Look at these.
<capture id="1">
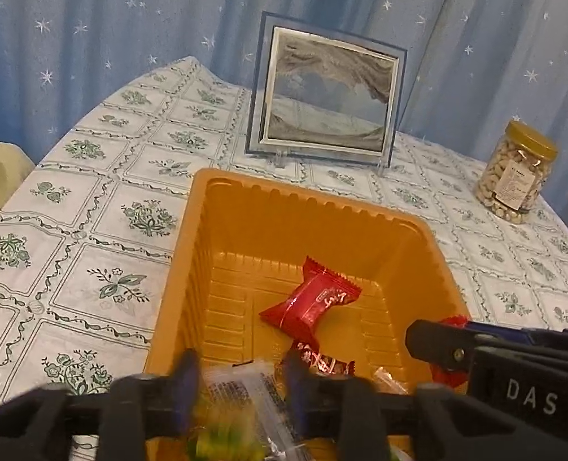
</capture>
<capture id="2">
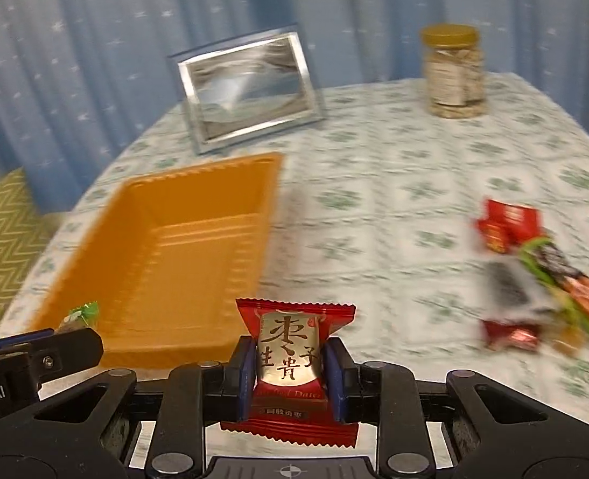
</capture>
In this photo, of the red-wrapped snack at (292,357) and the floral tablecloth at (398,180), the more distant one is the floral tablecloth.
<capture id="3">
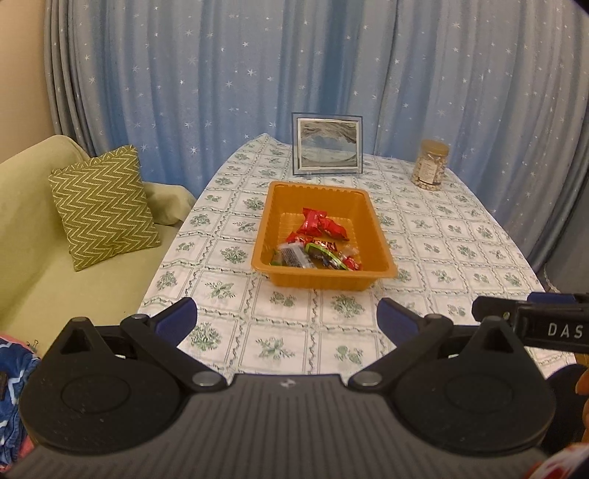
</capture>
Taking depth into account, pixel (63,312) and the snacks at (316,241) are 86.3 cm apart.
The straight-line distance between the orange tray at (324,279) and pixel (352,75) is 74.8 cm.
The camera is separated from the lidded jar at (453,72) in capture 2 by 53.0 cm.
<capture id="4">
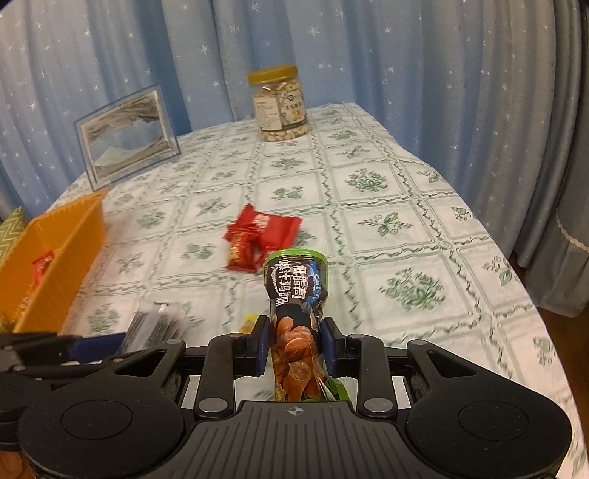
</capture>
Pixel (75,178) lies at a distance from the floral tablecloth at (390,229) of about 107.0 cm.
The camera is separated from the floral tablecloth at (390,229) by 27.0 cm.
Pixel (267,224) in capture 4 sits 26.9 cm from the camera.
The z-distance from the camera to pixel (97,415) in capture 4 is 4.2 cm.
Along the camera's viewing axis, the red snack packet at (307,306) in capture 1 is 29.3 cm out.
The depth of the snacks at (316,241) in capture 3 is 49.4 cm.
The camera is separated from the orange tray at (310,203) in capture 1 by 34.8 cm.
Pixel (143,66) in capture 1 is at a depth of 74.1 cm.
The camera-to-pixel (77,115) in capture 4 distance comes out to 65.1 cm.
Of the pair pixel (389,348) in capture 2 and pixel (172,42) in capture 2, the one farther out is pixel (172,42) in capture 2.
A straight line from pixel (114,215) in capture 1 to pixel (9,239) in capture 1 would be 9.7 cm long.
